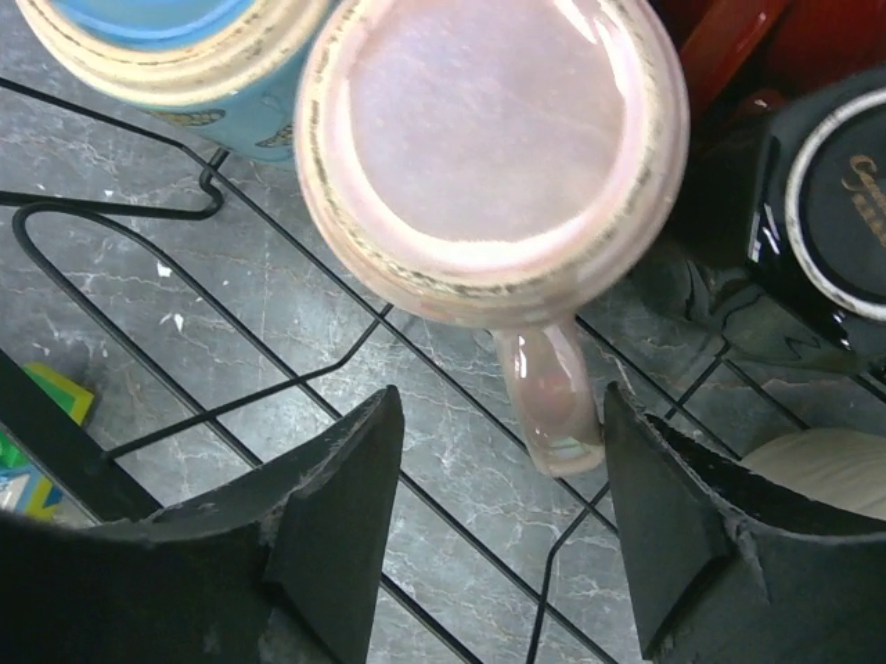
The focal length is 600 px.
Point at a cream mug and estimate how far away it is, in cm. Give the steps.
Position in the image: (492, 111)
Edge pixels: (326, 237), (654, 237)
Span in pixels = 654 − 326 = 328 px
True span ≈ 6.9 cm
Depth = focal length × true span / span in pixels = 600 × 6.9 / 328 = 12.6 cm
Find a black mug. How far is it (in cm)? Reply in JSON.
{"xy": [839, 252], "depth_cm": 12.2}
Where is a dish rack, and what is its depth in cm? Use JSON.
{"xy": [89, 473], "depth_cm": 12.7}
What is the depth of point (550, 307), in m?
0.126
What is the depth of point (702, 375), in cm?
24.7
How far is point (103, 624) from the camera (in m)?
0.046
